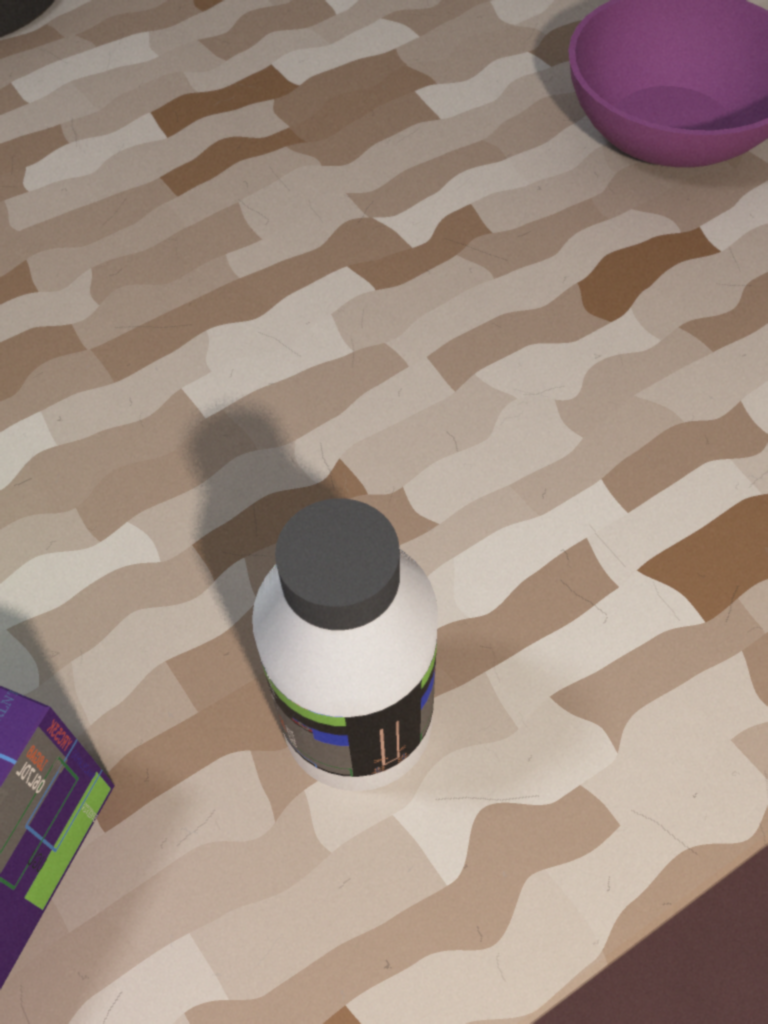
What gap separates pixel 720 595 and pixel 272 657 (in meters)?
0.177

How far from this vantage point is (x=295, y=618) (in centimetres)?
25.3

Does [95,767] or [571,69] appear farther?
[571,69]

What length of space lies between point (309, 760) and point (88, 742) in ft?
0.257

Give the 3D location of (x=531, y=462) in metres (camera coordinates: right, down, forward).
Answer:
(0.057, -0.019, 0.392)

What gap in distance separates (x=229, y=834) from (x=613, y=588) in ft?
0.511

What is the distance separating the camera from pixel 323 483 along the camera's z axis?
38.9 cm

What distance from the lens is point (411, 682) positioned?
10.59 inches

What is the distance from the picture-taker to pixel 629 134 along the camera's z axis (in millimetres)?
445

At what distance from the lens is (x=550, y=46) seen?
0.531m

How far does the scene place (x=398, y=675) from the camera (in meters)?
0.262

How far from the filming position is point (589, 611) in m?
0.358

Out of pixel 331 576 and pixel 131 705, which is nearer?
pixel 331 576

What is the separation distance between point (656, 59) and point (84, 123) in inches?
11.23

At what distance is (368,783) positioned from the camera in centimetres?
32.0

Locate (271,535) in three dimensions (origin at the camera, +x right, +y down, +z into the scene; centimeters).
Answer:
(-4.2, 0.9, 37.7)

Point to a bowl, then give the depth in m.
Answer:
(674,78), 0.504 m

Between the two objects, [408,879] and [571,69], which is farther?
[571,69]
